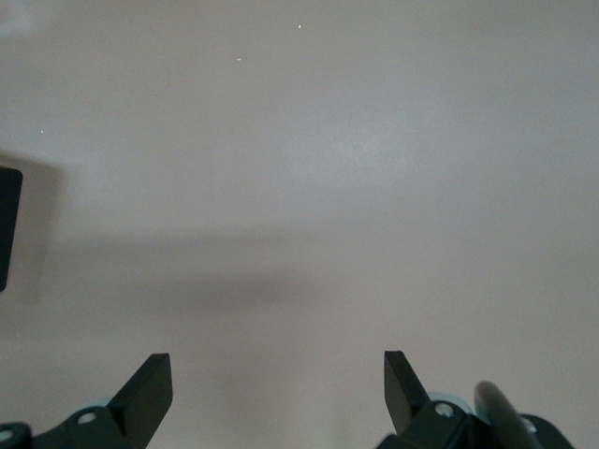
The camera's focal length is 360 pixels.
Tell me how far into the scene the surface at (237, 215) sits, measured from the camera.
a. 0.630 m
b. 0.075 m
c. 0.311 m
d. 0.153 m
a
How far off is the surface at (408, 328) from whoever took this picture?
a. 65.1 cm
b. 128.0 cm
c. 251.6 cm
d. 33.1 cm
a
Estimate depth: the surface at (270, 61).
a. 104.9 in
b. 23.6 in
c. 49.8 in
b
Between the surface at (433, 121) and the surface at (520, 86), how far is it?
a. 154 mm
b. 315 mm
a
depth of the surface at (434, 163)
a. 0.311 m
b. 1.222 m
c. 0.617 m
c
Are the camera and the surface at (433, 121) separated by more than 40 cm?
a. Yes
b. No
a
